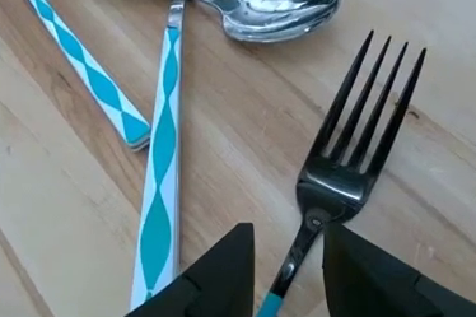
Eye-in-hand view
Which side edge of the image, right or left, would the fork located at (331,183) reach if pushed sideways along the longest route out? Left.
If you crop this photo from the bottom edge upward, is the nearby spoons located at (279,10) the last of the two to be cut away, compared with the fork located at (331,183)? Yes.
